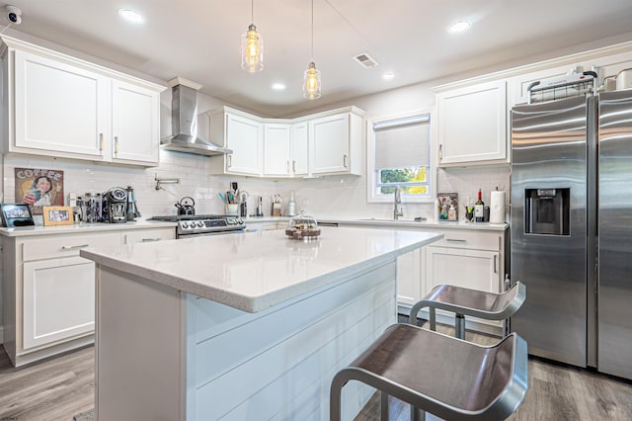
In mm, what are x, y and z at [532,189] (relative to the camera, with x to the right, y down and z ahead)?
(1654, -162, 2277)

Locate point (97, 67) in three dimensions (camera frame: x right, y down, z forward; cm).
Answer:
(-194, -127, 265)

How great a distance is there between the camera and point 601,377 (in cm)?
203

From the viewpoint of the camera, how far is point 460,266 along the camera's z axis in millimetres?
2762

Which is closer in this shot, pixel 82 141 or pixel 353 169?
pixel 82 141

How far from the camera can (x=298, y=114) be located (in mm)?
4770

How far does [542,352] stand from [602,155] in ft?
4.84

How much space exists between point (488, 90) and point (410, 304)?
2238mm

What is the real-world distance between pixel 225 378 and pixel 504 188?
10.2 ft

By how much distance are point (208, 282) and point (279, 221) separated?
3.51m

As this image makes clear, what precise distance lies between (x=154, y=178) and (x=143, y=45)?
4.43 ft

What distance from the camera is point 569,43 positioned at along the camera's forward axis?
273 cm

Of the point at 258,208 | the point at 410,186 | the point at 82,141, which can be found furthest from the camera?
the point at 258,208

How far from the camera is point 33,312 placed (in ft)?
6.97

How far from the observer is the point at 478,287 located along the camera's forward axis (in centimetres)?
267

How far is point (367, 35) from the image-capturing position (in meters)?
2.60

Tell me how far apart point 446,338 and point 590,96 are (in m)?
2.23

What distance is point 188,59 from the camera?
3037 mm

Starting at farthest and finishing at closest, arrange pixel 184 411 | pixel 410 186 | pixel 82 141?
1. pixel 410 186
2. pixel 82 141
3. pixel 184 411

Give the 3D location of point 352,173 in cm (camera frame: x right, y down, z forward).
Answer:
(47, -48, 385)

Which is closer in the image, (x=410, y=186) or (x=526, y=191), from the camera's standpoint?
(x=526, y=191)

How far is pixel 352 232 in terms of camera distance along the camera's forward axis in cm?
192

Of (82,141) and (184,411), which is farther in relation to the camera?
(82,141)
